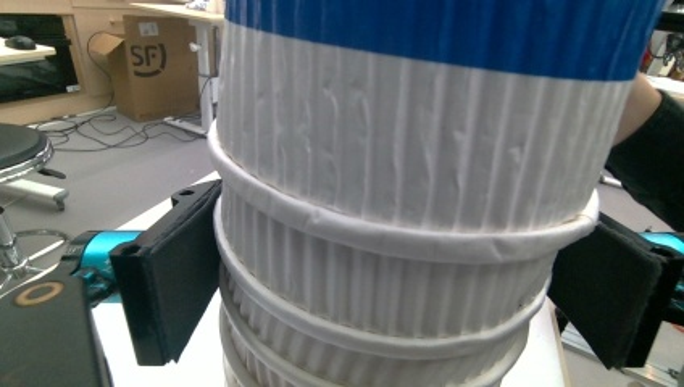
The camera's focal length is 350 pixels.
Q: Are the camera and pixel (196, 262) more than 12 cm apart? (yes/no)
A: no
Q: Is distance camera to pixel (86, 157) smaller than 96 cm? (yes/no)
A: no
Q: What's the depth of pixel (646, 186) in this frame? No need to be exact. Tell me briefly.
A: Estimated at 30 cm.
